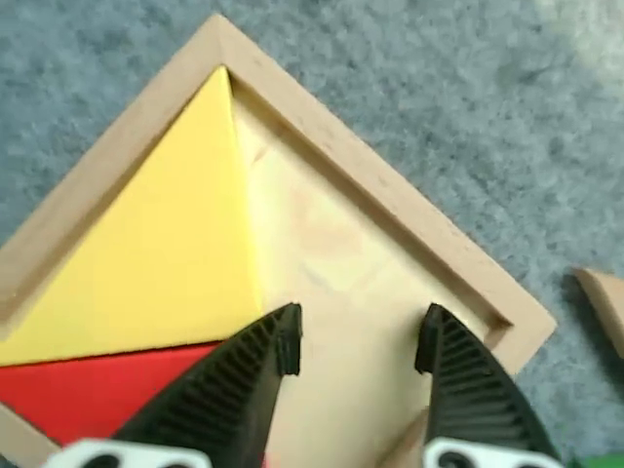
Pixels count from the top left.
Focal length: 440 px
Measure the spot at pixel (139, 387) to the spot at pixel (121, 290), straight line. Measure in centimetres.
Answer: The segment joining the spot at pixel (139, 387) and the spot at pixel (121, 290) has a length of 2.5 cm.
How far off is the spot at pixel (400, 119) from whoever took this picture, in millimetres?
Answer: The spot at pixel (400, 119) is at a depth of 125 mm.
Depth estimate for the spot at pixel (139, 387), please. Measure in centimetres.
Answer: The spot at pixel (139, 387) has a depth from the camera of 11.3 cm.
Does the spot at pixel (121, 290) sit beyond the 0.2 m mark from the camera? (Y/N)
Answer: N
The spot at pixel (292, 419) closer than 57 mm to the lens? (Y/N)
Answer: N
